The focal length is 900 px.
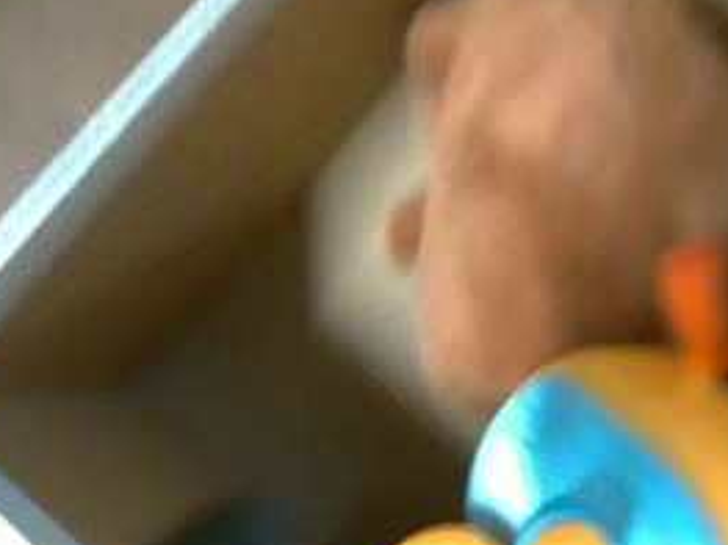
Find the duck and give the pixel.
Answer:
(582, 507)

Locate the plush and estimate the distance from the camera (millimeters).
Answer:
[582, 161], 161 millimeters

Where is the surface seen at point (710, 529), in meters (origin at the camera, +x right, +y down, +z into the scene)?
(0.055, 0.041, 0.137)

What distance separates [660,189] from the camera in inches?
6.24

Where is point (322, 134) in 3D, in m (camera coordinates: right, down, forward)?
(-0.010, -0.035, 0.233)

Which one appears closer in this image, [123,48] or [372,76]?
[372,76]

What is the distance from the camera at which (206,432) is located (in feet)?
0.837

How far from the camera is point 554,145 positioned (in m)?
0.163

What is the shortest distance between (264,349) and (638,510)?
0.454 ft

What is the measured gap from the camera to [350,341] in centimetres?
25.1

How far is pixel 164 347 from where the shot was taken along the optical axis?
0.818ft

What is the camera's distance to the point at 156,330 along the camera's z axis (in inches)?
9.27

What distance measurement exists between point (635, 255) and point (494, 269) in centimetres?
2.7

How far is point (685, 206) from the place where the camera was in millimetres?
158

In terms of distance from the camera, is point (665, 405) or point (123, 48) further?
point (123, 48)

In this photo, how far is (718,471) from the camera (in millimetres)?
140

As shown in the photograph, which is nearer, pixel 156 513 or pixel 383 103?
pixel 156 513

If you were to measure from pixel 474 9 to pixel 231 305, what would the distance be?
0.360 ft
